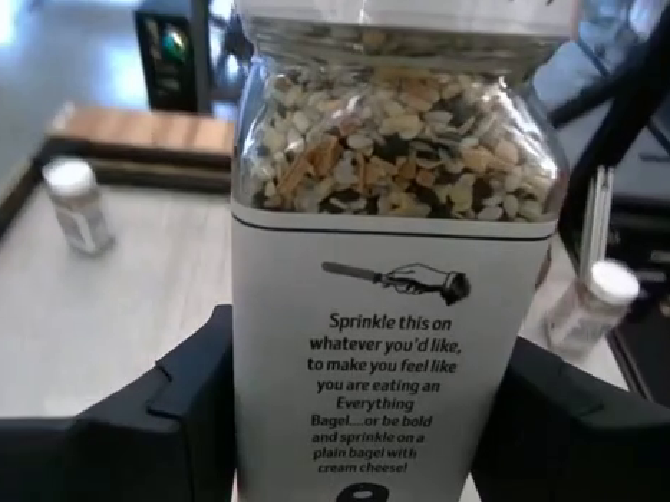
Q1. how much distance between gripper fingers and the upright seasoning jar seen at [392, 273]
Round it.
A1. 2 in

